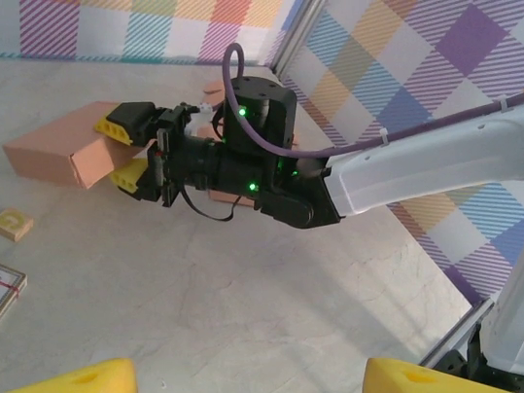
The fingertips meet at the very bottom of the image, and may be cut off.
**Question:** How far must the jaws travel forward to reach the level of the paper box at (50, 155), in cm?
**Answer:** 32.7

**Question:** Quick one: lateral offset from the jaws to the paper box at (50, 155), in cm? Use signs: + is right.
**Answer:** -20.7

